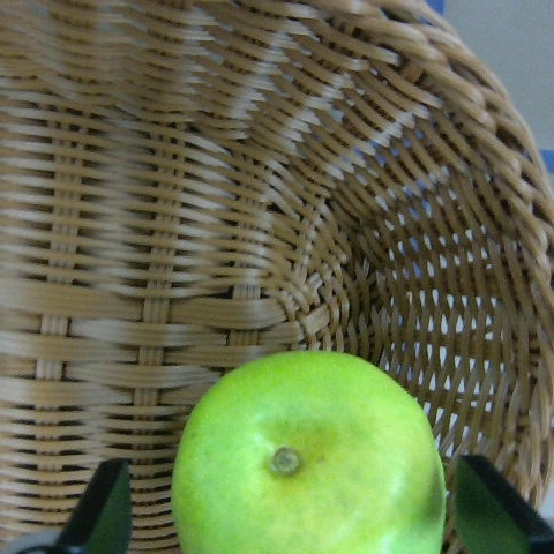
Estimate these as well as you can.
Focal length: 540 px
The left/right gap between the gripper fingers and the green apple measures 4 mm to the right.
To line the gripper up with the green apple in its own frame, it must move 10 mm up.
